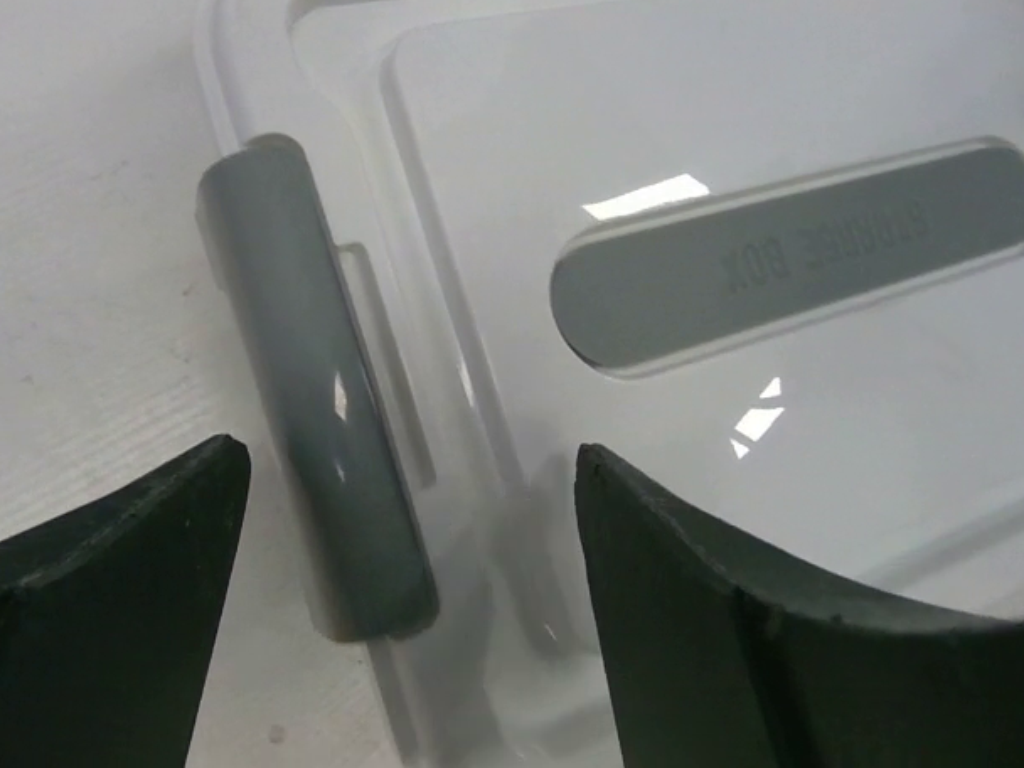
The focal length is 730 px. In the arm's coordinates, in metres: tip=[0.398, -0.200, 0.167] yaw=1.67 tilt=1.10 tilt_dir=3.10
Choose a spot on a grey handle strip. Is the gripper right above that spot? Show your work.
Grey handle strip: at (260, 191)
Where the gripper would land: (405, 456)
Offset right in the picture ≈ -0.032 m
Offset up in the picture ≈ 0.053 m
Picture right, in the arm's axes = (cos(yaw), sin(yaw)) = (cos(1.67), sin(1.67)) = (-0.099, 0.995)
Picture up, in the arm's axes = (-sin(yaw), cos(yaw)) = (-0.995, -0.099)
Move = offset right × picture right + offset up × picture up = -0.032 × (-0.099, 0.995) + 0.053 × (-0.995, -0.099) = (-0.050, -0.037) m
Goal = tip + move = (0.398, -0.200) + (-0.050, -0.037) = (0.348, -0.237) m
Length of the move = √((-0.050)² + (-0.037)²) = 0.062 m
Lined up (within 0.02 m)? 0.062 ≥ 0.02, so no
